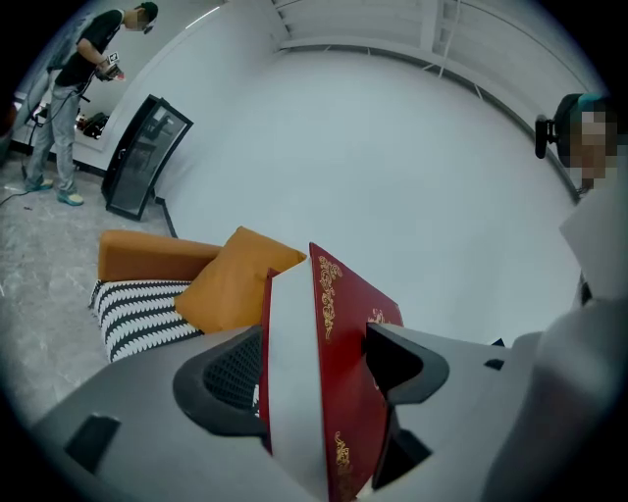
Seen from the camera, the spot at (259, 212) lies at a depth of 83 centimeters.
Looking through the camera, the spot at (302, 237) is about 74 centimeters away.
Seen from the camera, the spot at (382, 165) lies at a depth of 66 centimeters.
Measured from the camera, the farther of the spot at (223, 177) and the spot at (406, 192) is the spot at (223, 177).
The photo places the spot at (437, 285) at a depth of 54 centimeters.
